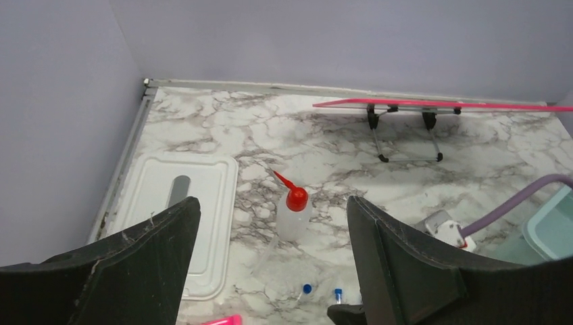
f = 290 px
the bottle at pixel x=293, y=206 L/R: Right.
distance from camera to the bottle at pixel x=293, y=206: 0.459 m.
